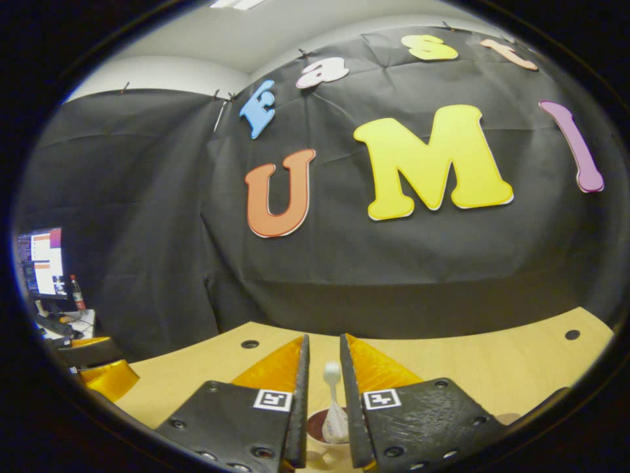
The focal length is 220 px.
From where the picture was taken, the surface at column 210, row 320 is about seventy-eight centimetres away.
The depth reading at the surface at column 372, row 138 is fifty-two centimetres.
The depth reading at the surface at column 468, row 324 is thirty-six centimetres.
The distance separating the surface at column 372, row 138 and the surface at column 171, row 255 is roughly eighty-seven centimetres.
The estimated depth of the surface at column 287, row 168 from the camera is sixty-eight centimetres.
